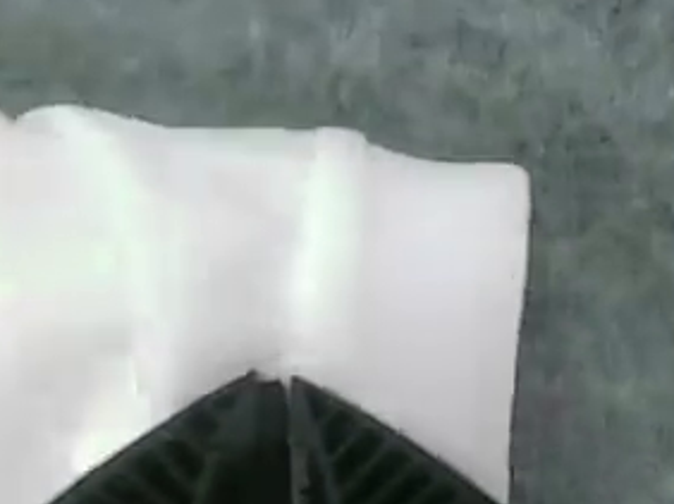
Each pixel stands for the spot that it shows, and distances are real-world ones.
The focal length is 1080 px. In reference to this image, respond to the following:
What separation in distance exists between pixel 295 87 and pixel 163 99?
0.057ft

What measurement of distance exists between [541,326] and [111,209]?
6.2 centimetres

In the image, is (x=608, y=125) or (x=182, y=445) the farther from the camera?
(x=608, y=125)

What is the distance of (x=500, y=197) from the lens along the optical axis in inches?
5.68

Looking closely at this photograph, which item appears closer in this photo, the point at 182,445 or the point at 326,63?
the point at 182,445

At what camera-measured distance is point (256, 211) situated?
0.139 m

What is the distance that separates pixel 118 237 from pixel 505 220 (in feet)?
0.167

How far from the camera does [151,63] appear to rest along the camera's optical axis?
0.143m

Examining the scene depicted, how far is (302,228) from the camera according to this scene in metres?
0.140

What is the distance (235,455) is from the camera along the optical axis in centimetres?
11.7

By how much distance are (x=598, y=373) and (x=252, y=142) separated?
0.197 feet

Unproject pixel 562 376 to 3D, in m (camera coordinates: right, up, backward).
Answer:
(0.033, -0.018, -0.156)

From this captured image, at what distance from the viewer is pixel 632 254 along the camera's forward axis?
0.151m

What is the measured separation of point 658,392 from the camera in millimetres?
157

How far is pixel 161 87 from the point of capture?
0.144 metres

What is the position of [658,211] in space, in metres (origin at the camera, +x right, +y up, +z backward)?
(0.044, 0.006, -0.149)

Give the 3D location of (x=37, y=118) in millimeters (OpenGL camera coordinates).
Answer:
(-39, 17, -142)

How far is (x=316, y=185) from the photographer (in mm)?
140

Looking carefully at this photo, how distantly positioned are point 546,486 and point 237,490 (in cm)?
6.1

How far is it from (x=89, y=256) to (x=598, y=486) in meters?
0.082
